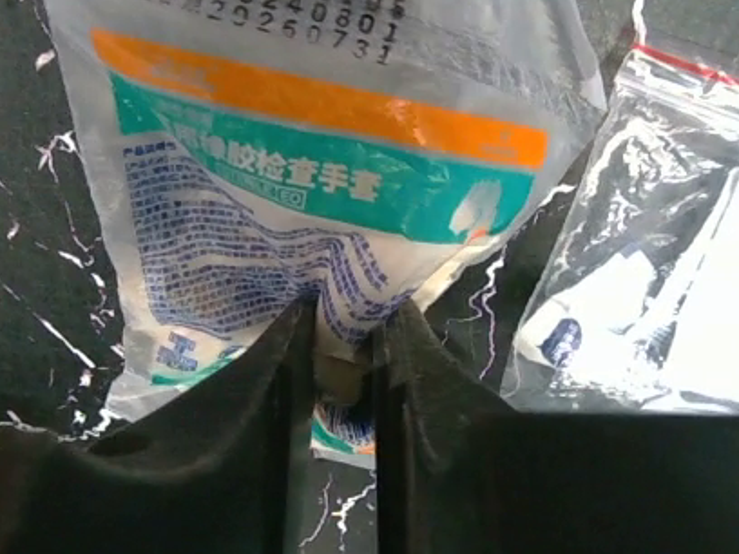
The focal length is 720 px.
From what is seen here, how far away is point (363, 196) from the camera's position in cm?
11.2

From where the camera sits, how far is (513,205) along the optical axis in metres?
0.12

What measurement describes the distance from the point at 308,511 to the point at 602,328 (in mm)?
99

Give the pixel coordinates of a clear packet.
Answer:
[314, 114]

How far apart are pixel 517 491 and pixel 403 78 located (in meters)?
0.08

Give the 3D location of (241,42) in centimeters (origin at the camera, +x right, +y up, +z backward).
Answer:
(-1.8, 3.4, -10.0)

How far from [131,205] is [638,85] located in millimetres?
92

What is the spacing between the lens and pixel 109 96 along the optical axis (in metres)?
0.12

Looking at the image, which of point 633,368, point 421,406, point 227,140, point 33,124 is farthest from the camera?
point 633,368

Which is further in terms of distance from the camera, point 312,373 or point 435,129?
point 312,373

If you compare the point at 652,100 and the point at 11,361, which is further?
the point at 11,361

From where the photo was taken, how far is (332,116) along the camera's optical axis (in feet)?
0.34

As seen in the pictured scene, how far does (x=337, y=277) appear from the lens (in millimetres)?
125

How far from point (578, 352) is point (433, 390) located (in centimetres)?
7.1

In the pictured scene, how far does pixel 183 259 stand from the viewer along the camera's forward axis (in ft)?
0.44

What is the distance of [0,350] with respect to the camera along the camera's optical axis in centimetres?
17.1

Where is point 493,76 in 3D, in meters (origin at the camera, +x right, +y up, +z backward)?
(0.018, 0.029, -0.103)

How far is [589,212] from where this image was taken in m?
0.14
